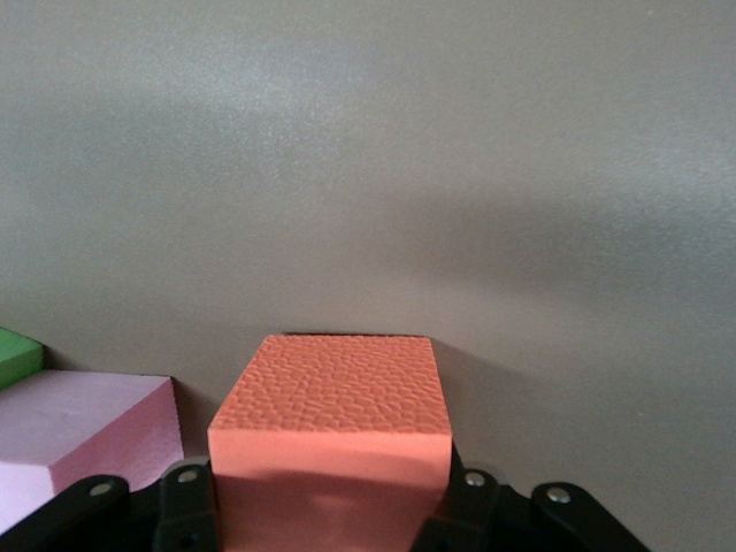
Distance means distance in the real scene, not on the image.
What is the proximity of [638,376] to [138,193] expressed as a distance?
193 millimetres

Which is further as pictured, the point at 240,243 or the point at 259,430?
the point at 240,243

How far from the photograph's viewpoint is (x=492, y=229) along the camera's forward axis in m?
0.150

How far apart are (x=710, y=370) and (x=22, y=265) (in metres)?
0.264

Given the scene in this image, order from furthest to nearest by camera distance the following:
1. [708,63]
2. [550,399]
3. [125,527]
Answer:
1. [550,399]
2. [708,63]
3. [125,527]

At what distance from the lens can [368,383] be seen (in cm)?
13.1

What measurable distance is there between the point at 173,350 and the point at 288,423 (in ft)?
0.304

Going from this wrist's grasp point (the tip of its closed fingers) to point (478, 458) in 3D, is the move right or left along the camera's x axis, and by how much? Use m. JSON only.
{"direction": "right", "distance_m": 0.051}

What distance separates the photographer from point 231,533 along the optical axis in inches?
4.53

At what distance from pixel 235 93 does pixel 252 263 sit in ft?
0.197

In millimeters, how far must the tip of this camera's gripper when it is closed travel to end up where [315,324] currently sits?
47

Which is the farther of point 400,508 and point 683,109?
point 683,109

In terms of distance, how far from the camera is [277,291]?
167 mm

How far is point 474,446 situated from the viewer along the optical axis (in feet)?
0.555

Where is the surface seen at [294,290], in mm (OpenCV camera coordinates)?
(-29, 4, 166)

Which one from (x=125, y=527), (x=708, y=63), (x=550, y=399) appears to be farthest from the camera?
(x=550, y=399)

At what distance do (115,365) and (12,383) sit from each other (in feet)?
0.126

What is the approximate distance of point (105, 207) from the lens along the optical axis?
171mm

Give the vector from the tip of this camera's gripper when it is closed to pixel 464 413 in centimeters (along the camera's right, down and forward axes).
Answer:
(4.5, -1.3, 0.2)

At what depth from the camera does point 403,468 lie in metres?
0.109

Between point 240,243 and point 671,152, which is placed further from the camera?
point 240,243

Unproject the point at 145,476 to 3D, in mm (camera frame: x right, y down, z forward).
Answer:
(-85, 74, 167)

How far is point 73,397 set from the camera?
0.168m

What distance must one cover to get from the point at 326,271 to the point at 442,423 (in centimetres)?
7.3

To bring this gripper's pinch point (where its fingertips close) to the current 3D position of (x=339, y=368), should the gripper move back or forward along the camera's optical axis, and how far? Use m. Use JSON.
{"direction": "back", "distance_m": 0.024}

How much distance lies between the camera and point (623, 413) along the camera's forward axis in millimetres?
157

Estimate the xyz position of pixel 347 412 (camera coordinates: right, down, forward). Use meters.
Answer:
(-0.006, 0.034, 0.116)
